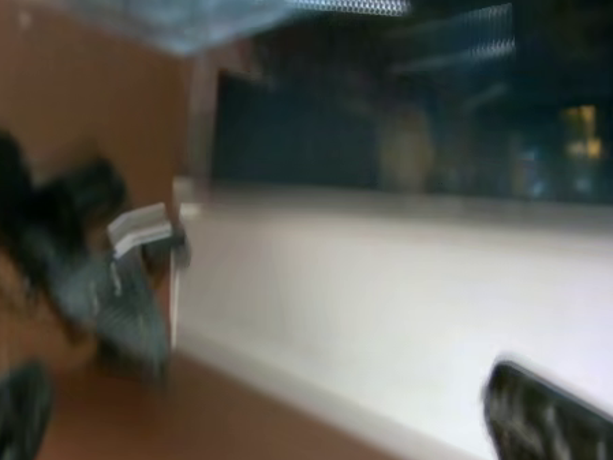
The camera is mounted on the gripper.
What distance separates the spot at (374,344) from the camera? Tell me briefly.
Approximately 79.4 centimetres.
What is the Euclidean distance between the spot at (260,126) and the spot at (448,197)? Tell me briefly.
I'd say 46.3 centimetres.
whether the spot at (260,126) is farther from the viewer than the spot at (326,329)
yes
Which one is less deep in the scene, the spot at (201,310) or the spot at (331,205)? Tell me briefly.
That would be the spot at (331,205).
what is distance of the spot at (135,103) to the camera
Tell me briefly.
Around 98.3 centimetres.
